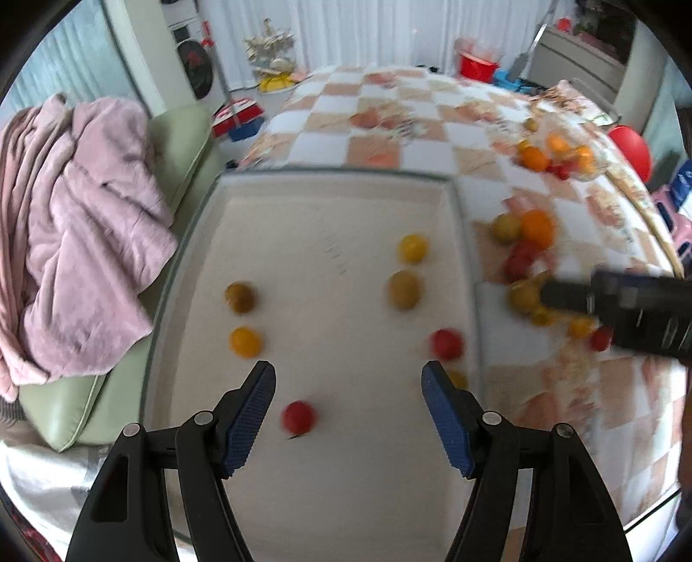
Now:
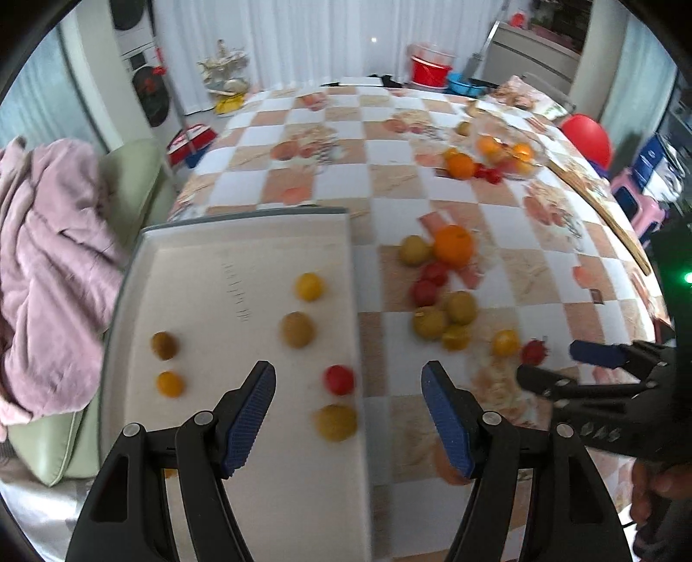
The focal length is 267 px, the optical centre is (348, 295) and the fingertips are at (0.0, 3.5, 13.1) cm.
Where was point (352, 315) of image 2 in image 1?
[464, 280]
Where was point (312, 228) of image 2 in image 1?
[413, 191]
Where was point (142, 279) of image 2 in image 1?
[212, 227]
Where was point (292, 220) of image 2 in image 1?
[390, 181]
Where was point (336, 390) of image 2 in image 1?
[444, 354]
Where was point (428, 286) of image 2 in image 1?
[521, 263]
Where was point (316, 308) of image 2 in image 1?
[422, 271]
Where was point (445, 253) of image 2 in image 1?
[532, 235]
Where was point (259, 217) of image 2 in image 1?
[355, 173]
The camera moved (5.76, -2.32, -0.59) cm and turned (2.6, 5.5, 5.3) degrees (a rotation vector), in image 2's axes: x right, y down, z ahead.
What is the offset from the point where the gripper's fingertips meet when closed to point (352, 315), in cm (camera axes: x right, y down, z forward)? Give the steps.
In image 1: (464, 280)
Lens distortion: small
Corrected for the turn = (464, 280) rotated by (-2.6, -5.5, -5.3) degrees = (433, 283)
Parallax in x = 433 − 352 = 81 px
Pixels from centre = 433 − 348 = 85 px
Depth = (focal length × move right − pixels from centre × move ahead) ÷ parallax = (267 × 5.76 − 85 × (-0.59)) ÷ 81 = (1537.92 − (-50.15)) ÷ 81 = 1588.07 ÷ 81 = 19.6 cm
Right of the camera = (x − centre x) × depth ÷ focal length = (352 − 348) × 19.6 ÷ 267 = 0.3 cm
Down from the camera = (y − centre y) × depth ÷ focal length = (315 − 295) × 19.6 ÷ 267 = 1.5 cm
From the fingertips = (right, down, depth) − fingertips = (0.3, 1.5, 19.6) − (0.0, 3.5, 13.1) = (0.3, -2.0, 6.5) cm
Between the fingers? no
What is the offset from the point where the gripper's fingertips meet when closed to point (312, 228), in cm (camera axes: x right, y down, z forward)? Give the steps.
In image 1: (413, 191)
Lens distortion: too large to triangulate
Estimated depth ≈ 23.2 cm
Right of the camera ≈ -3.3 cm
Down from the camera ≈ -6.0 cm
From the fingertips = (right, down, depth) − fingertips = (-3.3, -6.0, 23.2) − (0.0, 3.5, 13.1) = (-3.3, -9.5, 10.1) cm
Between the fingers? no
